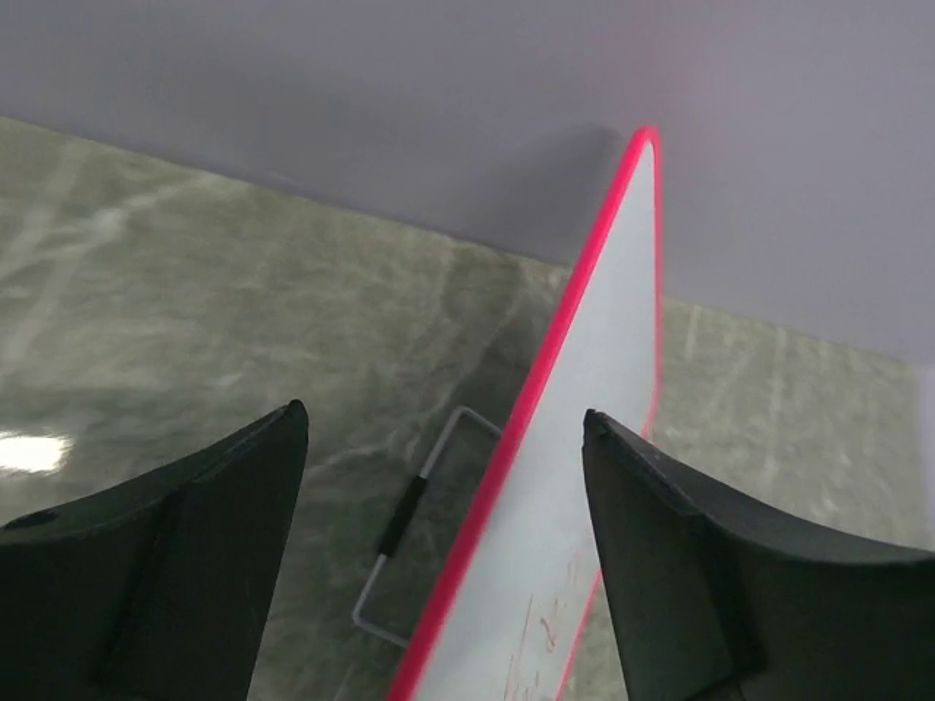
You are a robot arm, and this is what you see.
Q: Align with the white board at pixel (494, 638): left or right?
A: Right.
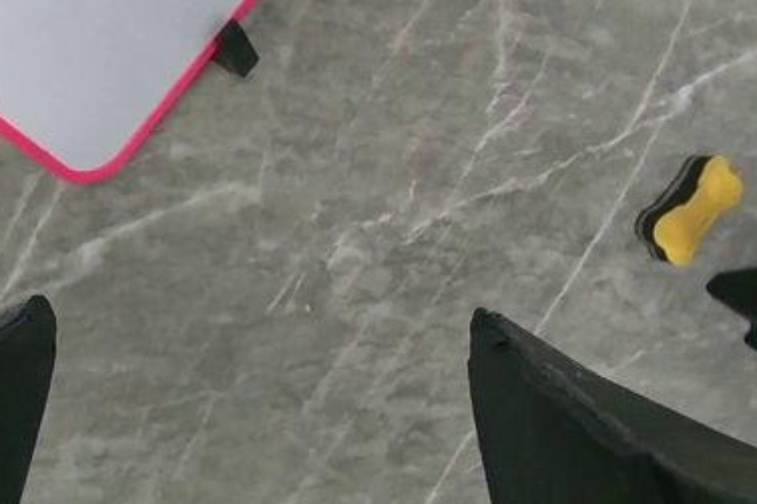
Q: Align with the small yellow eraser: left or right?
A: Right.
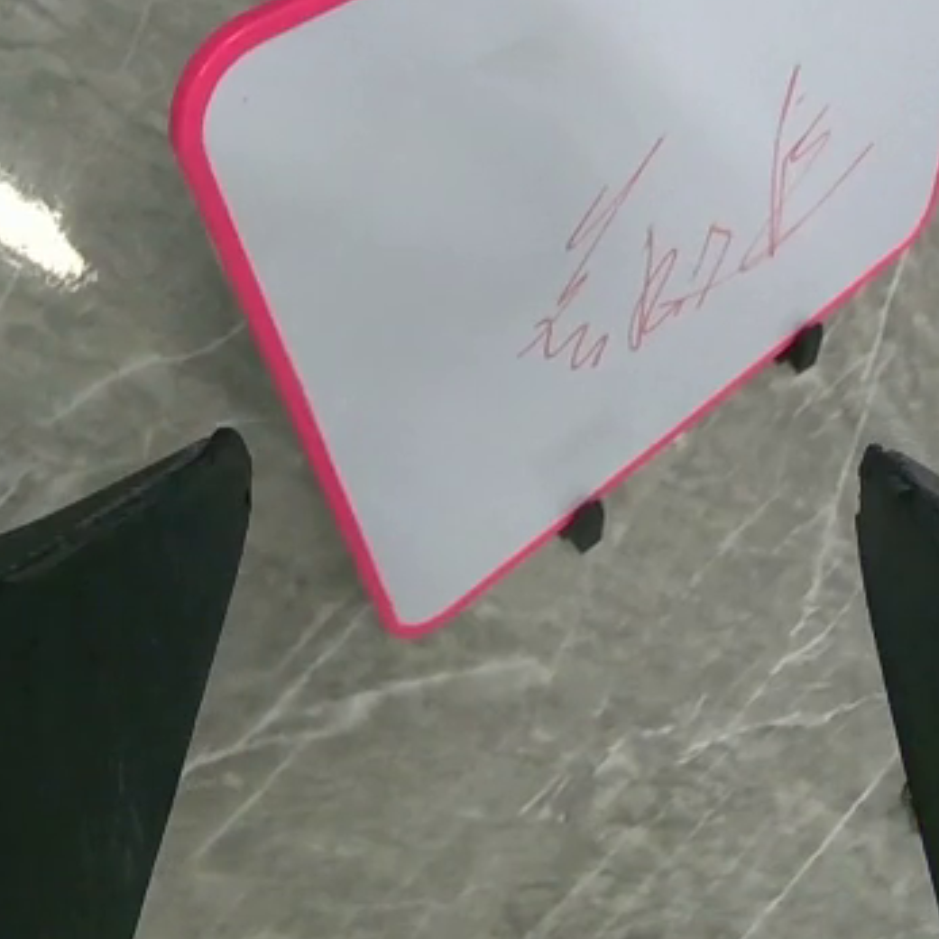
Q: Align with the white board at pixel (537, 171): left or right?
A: Left.
